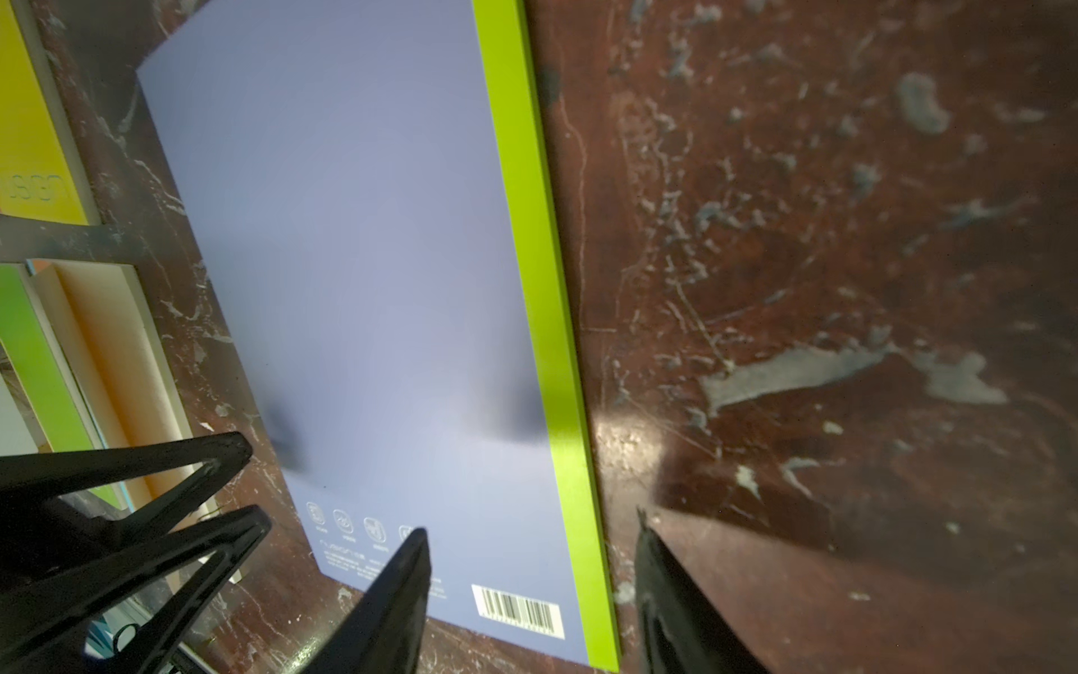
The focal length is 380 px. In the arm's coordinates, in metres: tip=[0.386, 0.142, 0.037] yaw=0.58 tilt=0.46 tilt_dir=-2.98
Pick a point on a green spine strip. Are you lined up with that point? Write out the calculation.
Green spine strip: at (543, 293)
Where the gripper would land: (564, 488)
Gap right in the image ≈ -0.007 m
Gap up in the image ≈ 0.056 m
Image right, in the arm's axes = (cos(yaw), sin(yaw)) = (cos(0.58), sin(0.58)) = (0.836, 0.548)
Image up, in the arm's axes = (-sin(yaw), cos(yaw)) = (-0.548, 0.836)
Move = gap right * image right + gap up * image up = -0.007 * (0.836, 0.548) + 0.056 * (-0.548, 0.836) = (-0.037, 0.043) m
Target = tip + move = (0.386, 0.142) + (-0.037, 0.043) = (0.349, 0.185) m
Distance to move = sqrt((-0.037)^2 + 0.043^2) = 0.057 m
Lined up (within 0.02 m)? 0.057 >= 0.02, so no
